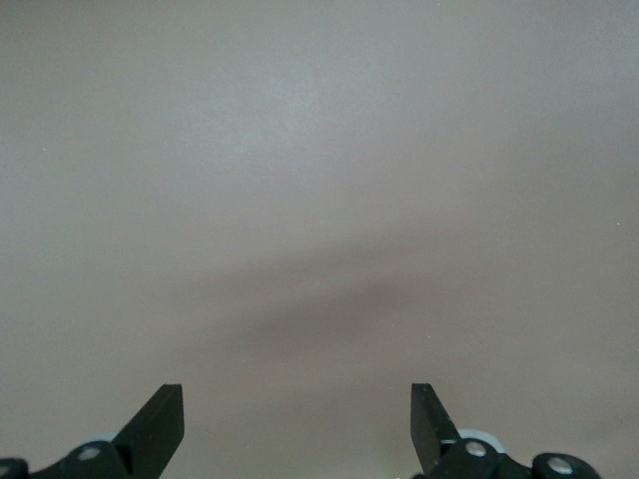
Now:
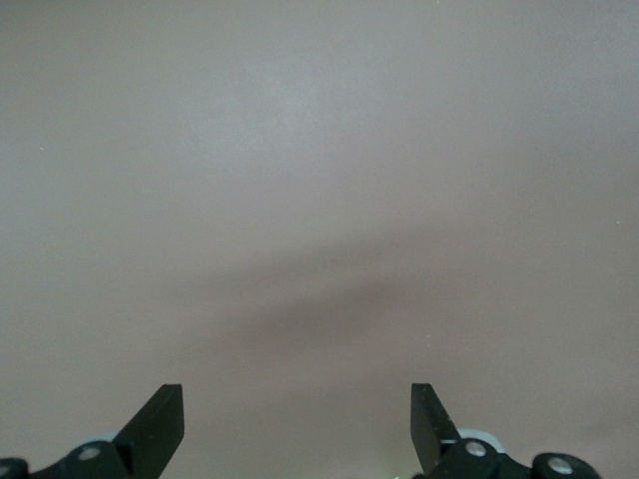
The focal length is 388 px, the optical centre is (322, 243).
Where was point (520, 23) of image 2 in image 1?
[520, 25]
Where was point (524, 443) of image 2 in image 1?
[524, 443]
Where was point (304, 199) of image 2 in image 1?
[304, 199]
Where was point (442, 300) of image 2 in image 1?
[443, 301]
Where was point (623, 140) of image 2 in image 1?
[622, 141]
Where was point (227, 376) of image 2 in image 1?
[227, 377]
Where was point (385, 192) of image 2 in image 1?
[386, 193]
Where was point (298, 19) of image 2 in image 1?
[299, 21]
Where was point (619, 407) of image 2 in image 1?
[618, 408]
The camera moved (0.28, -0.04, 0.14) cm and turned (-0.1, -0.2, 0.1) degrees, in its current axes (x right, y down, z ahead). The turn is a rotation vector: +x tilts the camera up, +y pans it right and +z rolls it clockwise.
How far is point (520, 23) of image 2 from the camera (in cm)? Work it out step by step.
Match in image 1: (520, 25)
Lens distortion: small
Without the rotation = (520, 25) rotated by (0.1, 0.2, -0.1) degrees = (522, 23)
Shift in x = 522 − 520 = 2 px, too small to triangulate
Depth by eye ≈ 52.9 cm
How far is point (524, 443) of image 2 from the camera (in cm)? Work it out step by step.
Match in image 1: (524, 443)
Lens distortion: small
Without the rotation = (524, 443) rotated by (0.1, 0.2, -0.1) degrees = (526, 442)
Shift in x = 526 − 524 = 2 px, too small to triangulate
Depth by eye ≈ 65.9 cm
